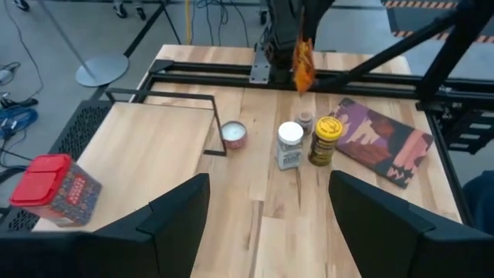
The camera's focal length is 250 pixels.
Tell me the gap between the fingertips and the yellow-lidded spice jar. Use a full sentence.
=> The distance from the fingertips to the yellow-lidded spice jar is 0.368 meters.
